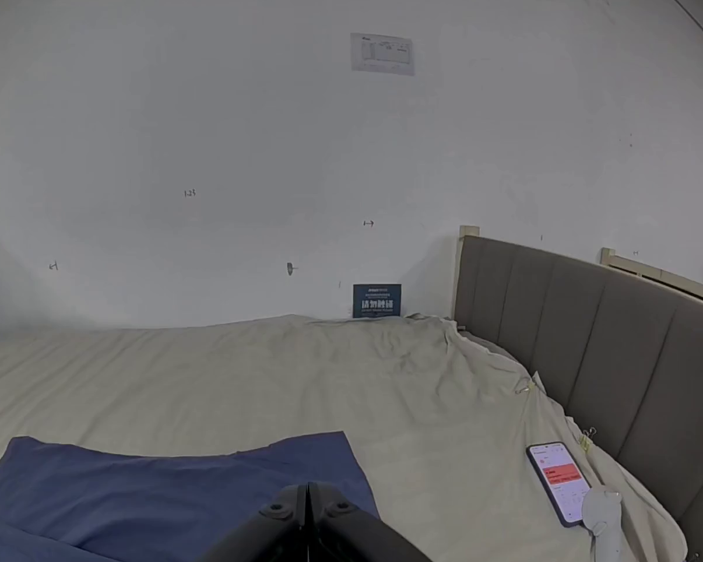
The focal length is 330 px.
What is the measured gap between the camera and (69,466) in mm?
333

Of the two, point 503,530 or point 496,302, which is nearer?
point 503,530

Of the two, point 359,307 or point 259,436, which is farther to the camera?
point 359,307

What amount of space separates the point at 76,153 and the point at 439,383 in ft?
4.723

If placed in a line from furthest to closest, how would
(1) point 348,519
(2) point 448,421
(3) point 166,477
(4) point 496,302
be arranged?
(4) point 496,302
(2) point 448,421
(3) point 166,477
(1) point 348,519

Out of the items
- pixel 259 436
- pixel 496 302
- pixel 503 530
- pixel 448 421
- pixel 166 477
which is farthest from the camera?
pixel 496 302

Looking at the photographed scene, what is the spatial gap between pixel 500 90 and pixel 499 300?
879mm

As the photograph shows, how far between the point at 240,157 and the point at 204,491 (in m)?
1.001

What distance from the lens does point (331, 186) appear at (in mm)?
1108

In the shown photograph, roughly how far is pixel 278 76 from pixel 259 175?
1.201 ft

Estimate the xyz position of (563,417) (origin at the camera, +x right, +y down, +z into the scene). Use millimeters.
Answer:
(392, 224, 489)

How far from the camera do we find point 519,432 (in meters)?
0.495

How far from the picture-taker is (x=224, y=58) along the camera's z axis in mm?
957

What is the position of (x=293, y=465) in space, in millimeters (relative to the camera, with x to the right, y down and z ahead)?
(-76, 251, 398)

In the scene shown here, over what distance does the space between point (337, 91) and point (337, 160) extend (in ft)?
0.834

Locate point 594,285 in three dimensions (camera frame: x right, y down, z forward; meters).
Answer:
(0.445, -0.012, 0.511)

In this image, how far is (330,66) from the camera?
3.353 feet

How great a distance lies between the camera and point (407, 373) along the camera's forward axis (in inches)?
28.47

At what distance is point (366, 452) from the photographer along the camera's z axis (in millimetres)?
467

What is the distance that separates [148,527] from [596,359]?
741 mm

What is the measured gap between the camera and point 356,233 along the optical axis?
1.152 metres

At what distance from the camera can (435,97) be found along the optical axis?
109.3 cm
